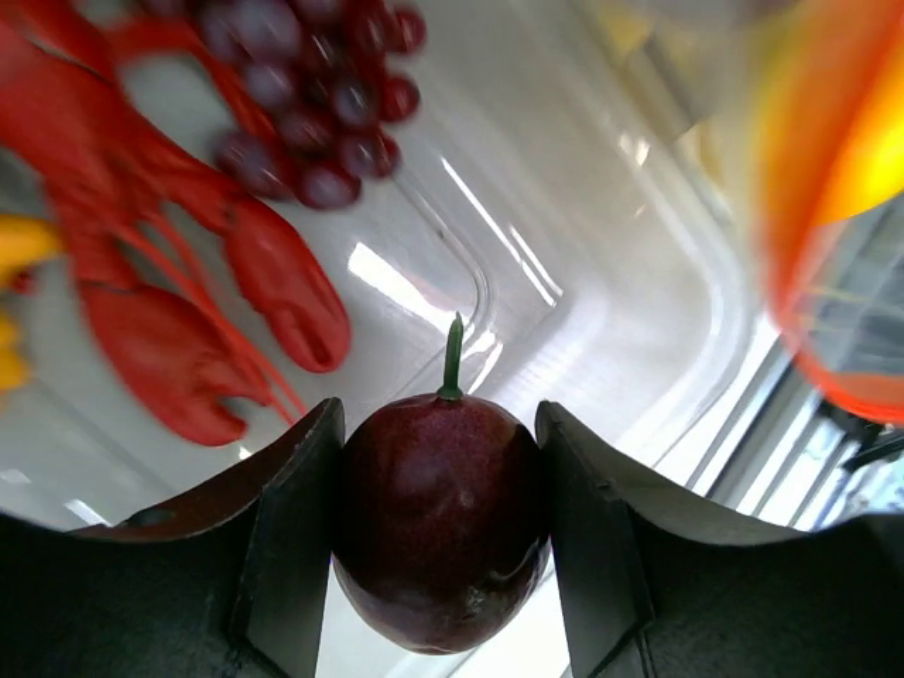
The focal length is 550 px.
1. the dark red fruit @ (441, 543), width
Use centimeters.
5.3
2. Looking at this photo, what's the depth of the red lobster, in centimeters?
19.8
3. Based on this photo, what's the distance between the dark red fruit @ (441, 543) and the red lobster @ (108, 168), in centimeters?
18.3
